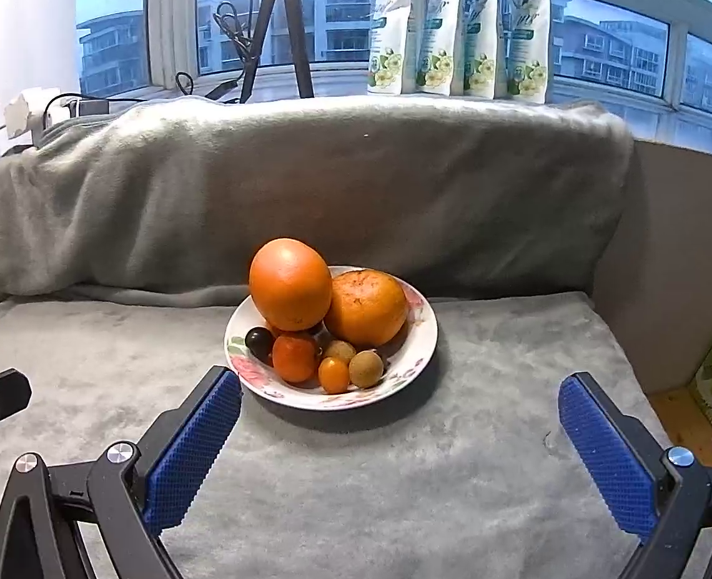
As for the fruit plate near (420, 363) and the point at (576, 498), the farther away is the fruit plate near (420, 363).
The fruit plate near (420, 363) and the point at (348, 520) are 12.8 cm apart.
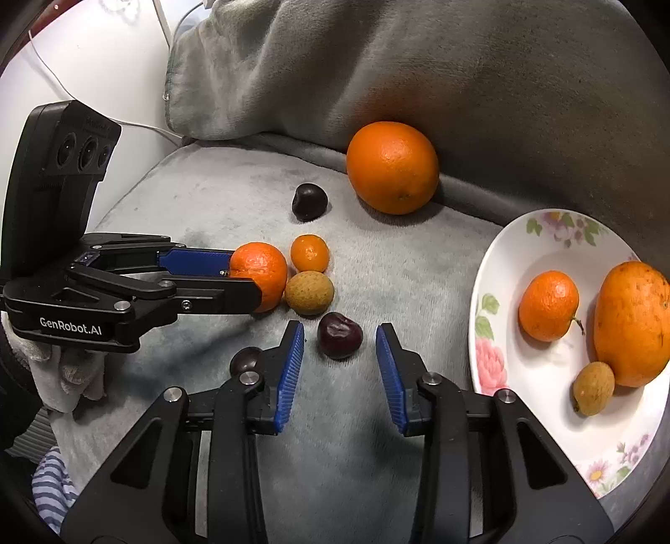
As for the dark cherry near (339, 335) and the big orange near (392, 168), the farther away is the big orange.
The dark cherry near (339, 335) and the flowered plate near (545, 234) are 13.9 cm apart.
